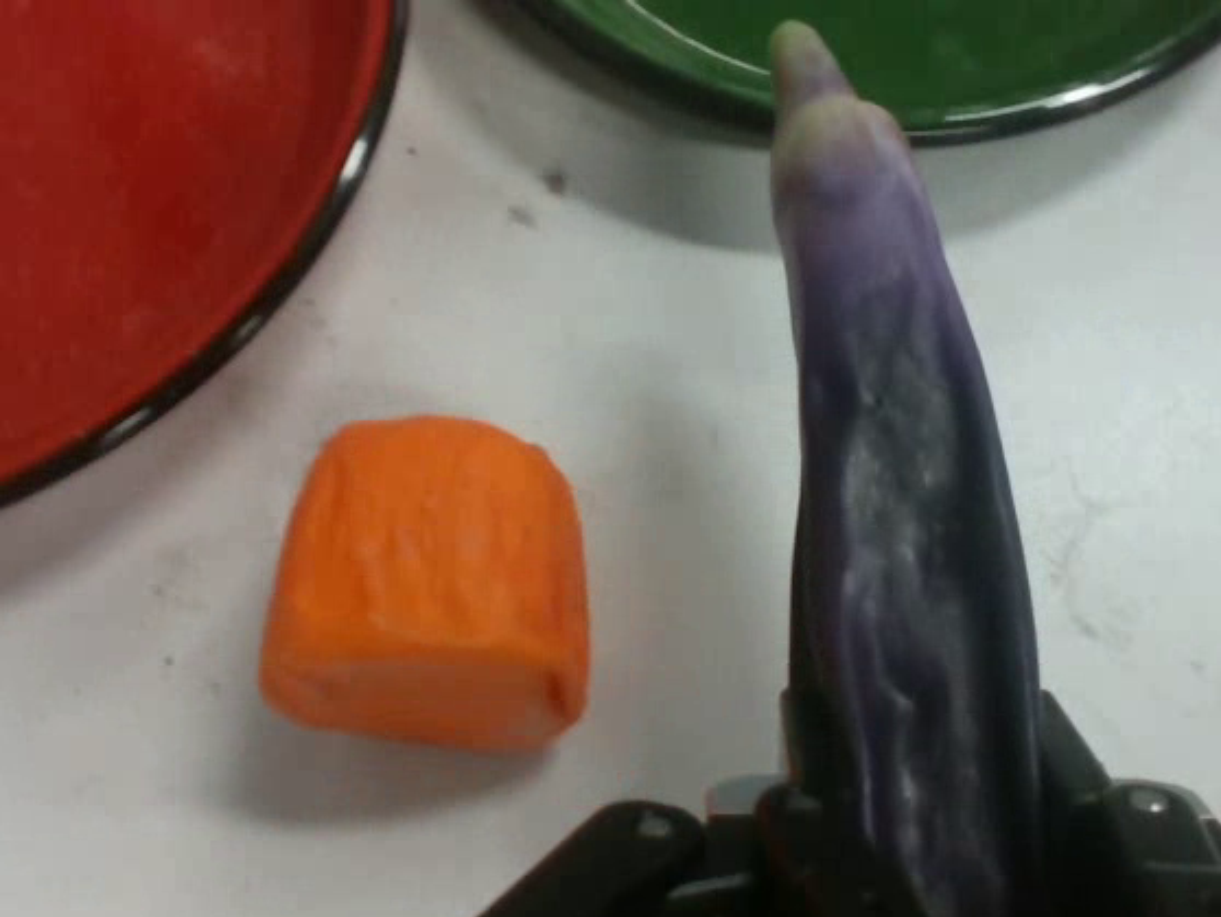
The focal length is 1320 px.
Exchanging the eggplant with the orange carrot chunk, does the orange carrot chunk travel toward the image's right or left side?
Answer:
Right
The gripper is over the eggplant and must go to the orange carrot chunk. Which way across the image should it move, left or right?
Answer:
Left
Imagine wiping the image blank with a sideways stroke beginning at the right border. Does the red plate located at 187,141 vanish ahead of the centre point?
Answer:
No
